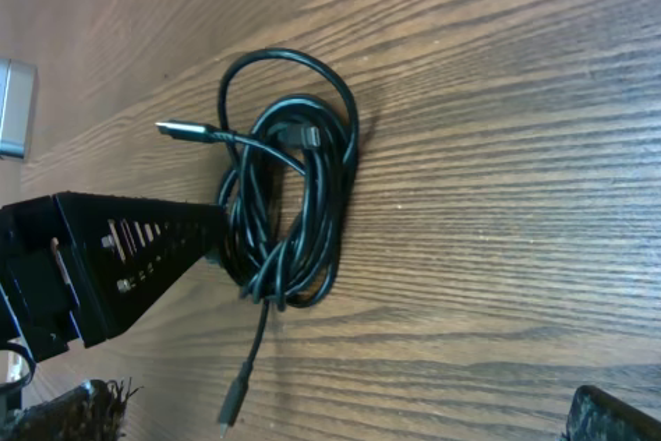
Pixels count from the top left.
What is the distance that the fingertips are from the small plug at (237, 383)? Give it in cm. 19.9 cm
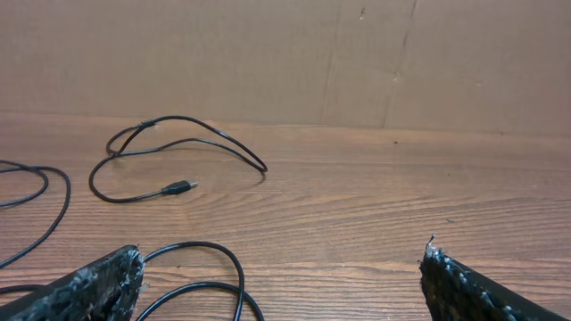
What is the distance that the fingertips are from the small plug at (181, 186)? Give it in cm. 32.7 cm
